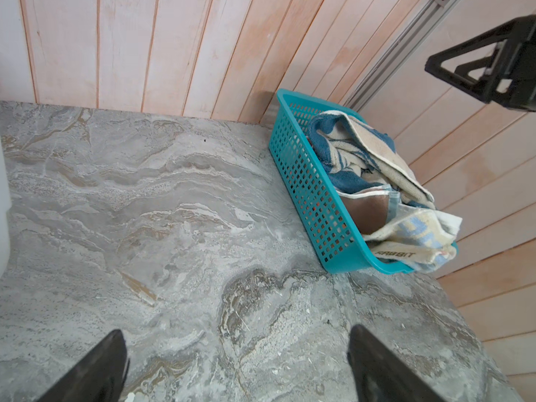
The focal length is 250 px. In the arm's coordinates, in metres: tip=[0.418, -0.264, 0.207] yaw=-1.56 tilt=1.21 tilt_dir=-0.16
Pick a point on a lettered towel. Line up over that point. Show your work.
Lettered towel: at (414, 231)
Going straight down, the gripper lands at: (149, 391)
Offset right in the picture ≈ 0.271 m
Offset up in the picture ≈ 0.148 m
Picture right, in the arm's axes = (cos(yaw), sin(yaw)) = (cos(-1.56), sin(-1.56)) = (0.011, -1.000)
Picture up, in the arm's axes = (-sin(yaw), cos(yaw)) = (1.000, 0.011)
Move = offset right × picture right + offset up × picture up = 0.271 × (0.011, -1.000) + 0.148 × (1.000, 0.011) = (0.151, -0.269) m
Goal = tip + move = (0.418, -0.264) + (0.151, -0.269) = (0.569, -0.533) m
Length of the move = √(0.151² + (-0.269)²) = 0.308 m
Lined up before the move (within 0.02 m)? 0.308 ≥ 0.02, so no
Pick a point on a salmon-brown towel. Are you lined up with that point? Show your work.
Salmon-brown towel: at (363, 213)
Going straight down, the gripper lands at: (149, 391)
Offset right in the picture ≈ 0.252 m
Offset up in the picture ≈ 0.200 m
Picture right, in the arm's axes = (cos(yaw), sin(yaw)) = (cos(-1.56), sin(-1.56)) = (0.011, -1.000)
Picture up, in the arm's axes = (-sin(yaw), cos(yaw)) = (1.000, 0.011)
Move = offset right × picture right + offset up × picture up = 0.252 × (0.011, -1.000) + 0.200 × (1.000, 0.011) = (0.203, -0.250) m
Goal = tip + move = (0.418, -0.264) + (0.203, -0.250) = (0.621, -0.514) m
Length of the move = √(0.203² + (-0.250)²) = 0.322 m
Lined up (within 0.02 m)? 0.322 ≥ 0.02, so no
